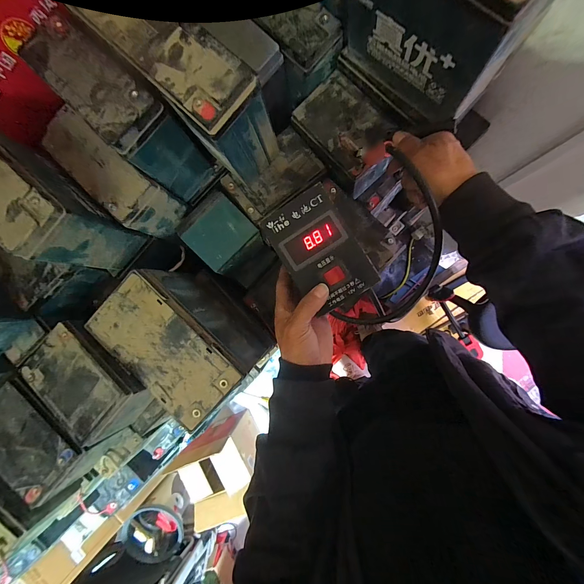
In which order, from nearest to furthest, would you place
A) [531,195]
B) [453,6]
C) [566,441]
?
[566,441], [453,6], [531,195]

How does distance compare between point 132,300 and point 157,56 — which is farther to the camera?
point 132,300

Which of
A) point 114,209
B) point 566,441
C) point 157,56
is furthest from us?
point 114,209

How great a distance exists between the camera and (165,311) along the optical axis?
0.393m

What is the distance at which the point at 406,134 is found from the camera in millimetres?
368

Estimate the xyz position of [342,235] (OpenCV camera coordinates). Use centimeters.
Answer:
(6.1, -6.9, 34.2)

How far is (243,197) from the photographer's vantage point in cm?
44.6

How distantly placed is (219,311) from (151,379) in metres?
0.163

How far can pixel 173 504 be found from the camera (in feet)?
4.205

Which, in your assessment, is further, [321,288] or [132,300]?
[132,300]

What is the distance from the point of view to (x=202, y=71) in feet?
0.919

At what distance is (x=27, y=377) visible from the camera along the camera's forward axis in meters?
0.391

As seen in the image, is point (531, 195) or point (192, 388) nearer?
point (192, 388)

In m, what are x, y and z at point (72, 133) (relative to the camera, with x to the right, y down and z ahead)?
(-0.300, -0.216, 0.376)

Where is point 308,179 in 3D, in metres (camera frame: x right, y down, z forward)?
(0.026, -0.181, 0.446)

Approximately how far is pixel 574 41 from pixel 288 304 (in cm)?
47.9

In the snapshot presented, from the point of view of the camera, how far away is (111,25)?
288 mm

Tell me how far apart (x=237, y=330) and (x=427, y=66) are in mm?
450

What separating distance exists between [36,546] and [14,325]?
1.239 ft

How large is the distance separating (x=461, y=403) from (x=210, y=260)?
1.262ft

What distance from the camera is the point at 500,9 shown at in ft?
0.729

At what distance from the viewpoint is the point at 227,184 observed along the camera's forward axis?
45.3 centimetres

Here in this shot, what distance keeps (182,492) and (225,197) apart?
4.909ft
